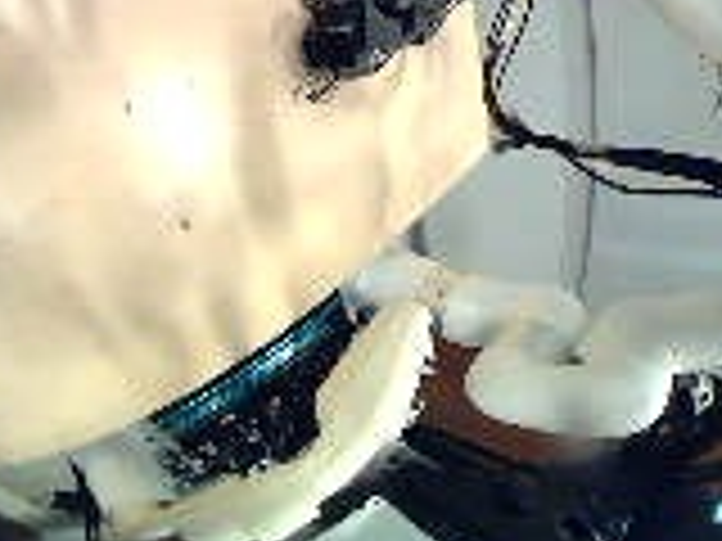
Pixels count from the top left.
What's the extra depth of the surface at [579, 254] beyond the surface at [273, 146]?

about 0.939 m

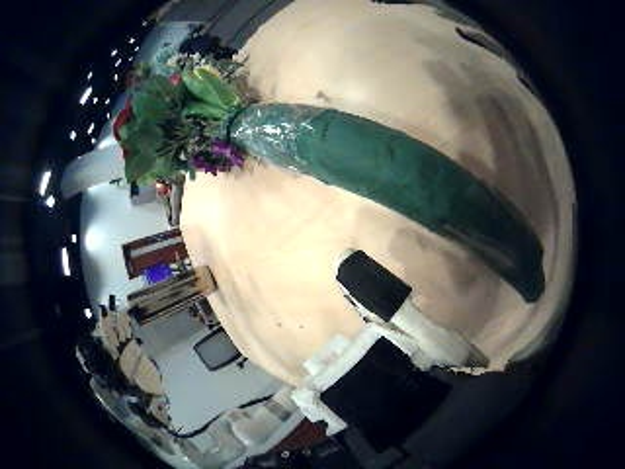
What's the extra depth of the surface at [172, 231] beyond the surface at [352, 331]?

about 2.677 m

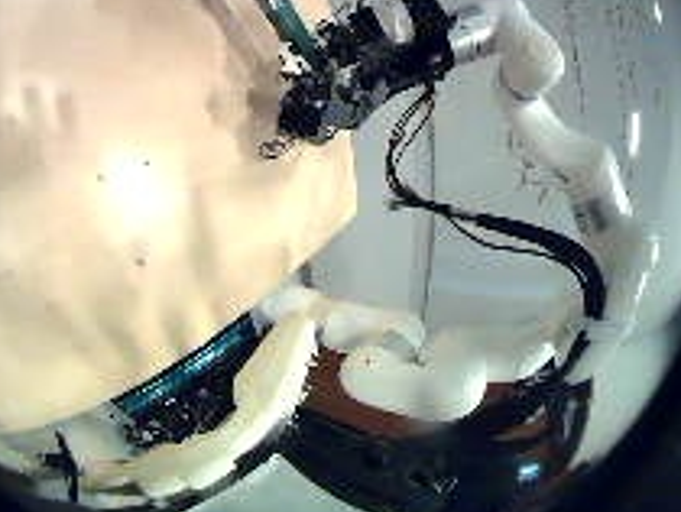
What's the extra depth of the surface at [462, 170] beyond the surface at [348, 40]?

about 0.766 m

